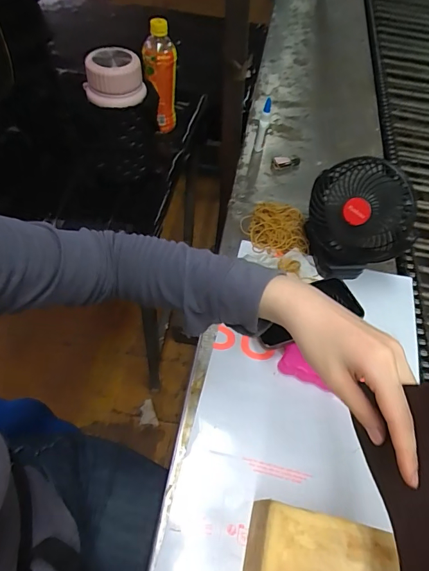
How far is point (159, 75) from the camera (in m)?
0.774
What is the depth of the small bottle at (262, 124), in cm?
78.8
